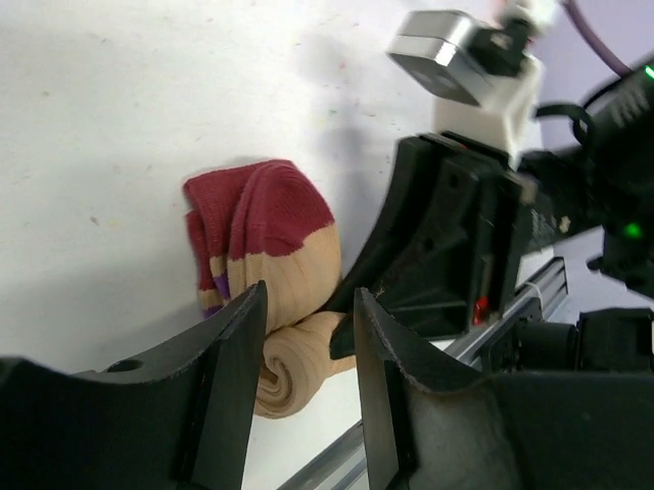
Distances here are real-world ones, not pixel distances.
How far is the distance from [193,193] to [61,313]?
0.075m

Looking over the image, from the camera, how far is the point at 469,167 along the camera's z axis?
177 mm

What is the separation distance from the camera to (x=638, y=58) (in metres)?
0.577

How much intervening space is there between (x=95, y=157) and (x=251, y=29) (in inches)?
4.72

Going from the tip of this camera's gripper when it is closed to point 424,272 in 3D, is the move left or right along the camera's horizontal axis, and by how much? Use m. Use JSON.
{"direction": "right", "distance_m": 0.057}

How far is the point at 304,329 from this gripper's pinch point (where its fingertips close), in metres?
0.059

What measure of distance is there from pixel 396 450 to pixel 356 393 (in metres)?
0.231

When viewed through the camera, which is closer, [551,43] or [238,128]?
[238,128]

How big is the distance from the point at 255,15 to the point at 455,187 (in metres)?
0.153

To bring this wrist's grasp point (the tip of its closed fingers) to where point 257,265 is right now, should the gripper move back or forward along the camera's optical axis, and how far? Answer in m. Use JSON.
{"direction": "forward", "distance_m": 0.043}

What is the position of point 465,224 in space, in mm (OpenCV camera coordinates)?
(67, -11, 192)

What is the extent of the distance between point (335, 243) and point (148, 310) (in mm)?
106

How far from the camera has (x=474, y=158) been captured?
18.5cm

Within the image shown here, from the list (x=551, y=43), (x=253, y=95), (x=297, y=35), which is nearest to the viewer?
(x=253, y=95)

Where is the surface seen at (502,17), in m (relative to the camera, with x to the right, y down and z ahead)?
(0.075, -0.098, 0.168)

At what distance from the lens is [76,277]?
0.520ft

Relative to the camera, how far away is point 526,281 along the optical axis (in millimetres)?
570

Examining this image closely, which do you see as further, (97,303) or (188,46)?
(188,46)

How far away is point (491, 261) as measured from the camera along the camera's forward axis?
0.205 m

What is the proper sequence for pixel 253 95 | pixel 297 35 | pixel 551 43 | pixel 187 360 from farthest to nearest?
1. pixel 551 43
2. pixel 297 35
3. pixel 253 95
4. pixel 187 360

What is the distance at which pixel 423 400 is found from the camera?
4.6 cm

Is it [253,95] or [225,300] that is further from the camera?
[253,95]

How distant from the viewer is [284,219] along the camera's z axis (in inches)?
8.43

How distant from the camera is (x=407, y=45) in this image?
0.182 m

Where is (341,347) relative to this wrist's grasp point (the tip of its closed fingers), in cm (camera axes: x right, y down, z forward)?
(1.4, 3.4, 5.9)

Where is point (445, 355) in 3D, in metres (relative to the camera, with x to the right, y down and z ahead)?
(0.026, 0.024, 0.087)

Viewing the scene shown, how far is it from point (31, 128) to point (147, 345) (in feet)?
0.324
